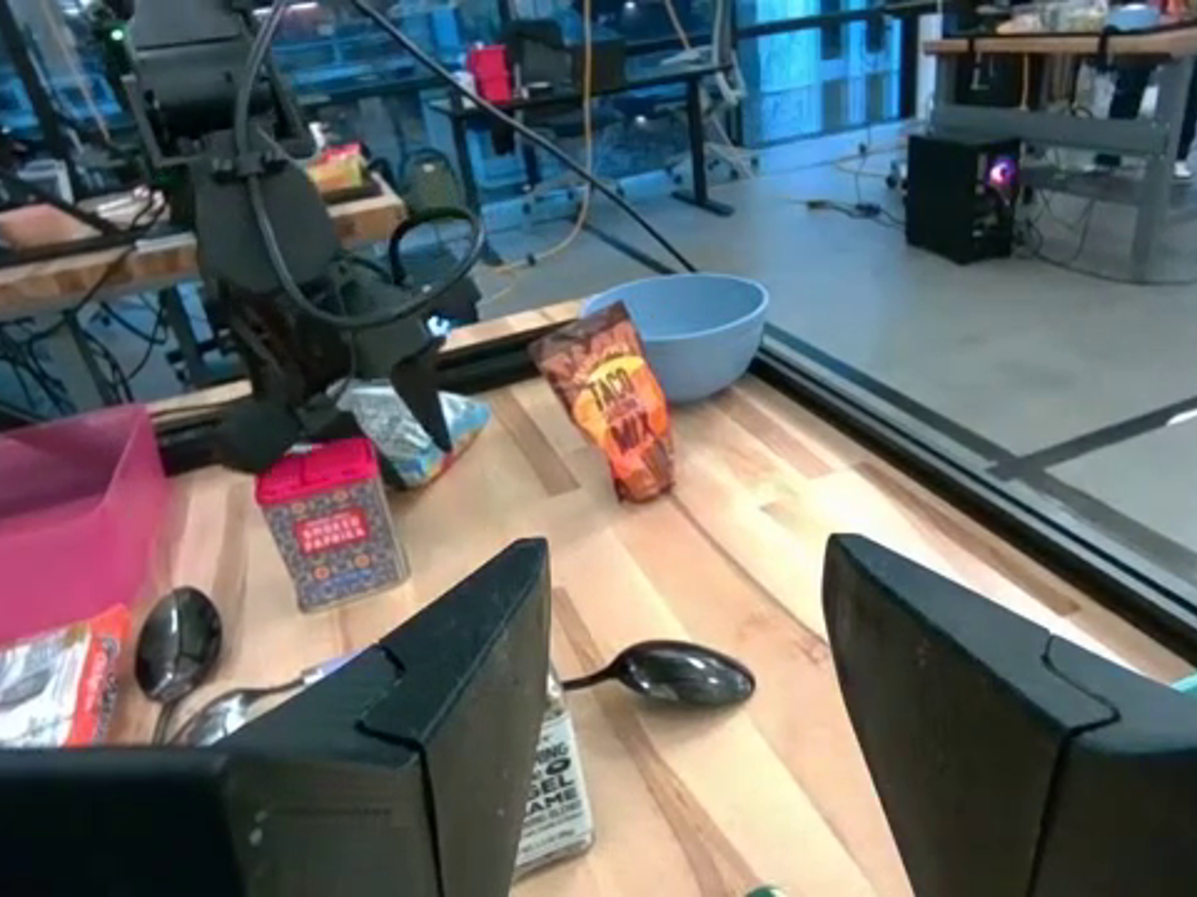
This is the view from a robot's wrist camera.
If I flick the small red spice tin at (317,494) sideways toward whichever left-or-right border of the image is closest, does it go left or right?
left
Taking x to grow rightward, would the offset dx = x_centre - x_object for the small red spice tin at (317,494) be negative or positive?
positive
